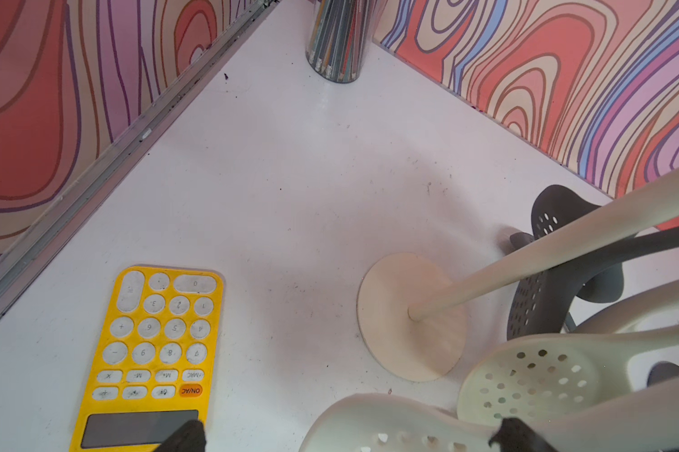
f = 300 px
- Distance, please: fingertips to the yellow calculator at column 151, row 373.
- 217 mm.
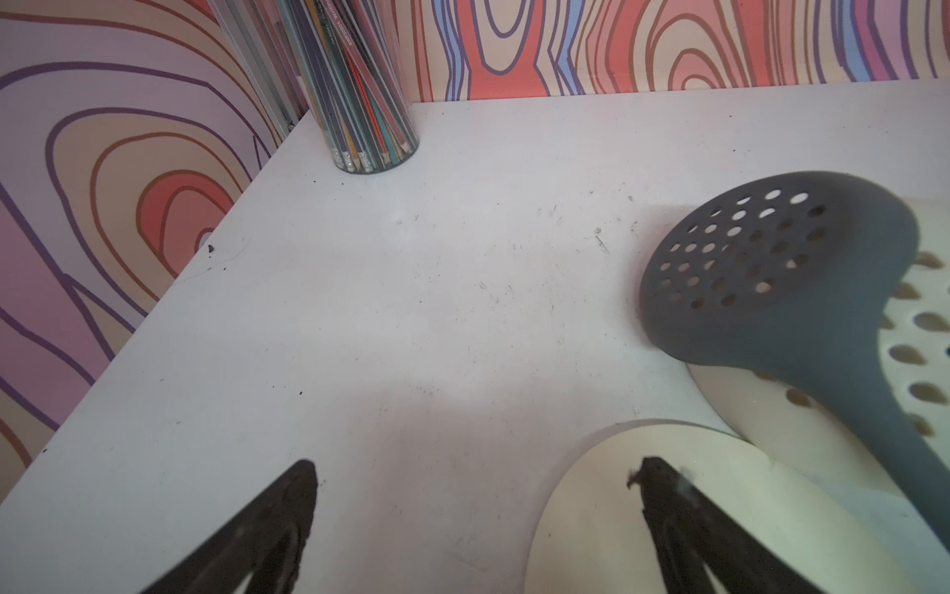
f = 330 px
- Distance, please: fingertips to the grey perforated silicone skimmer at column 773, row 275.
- 139 mm.
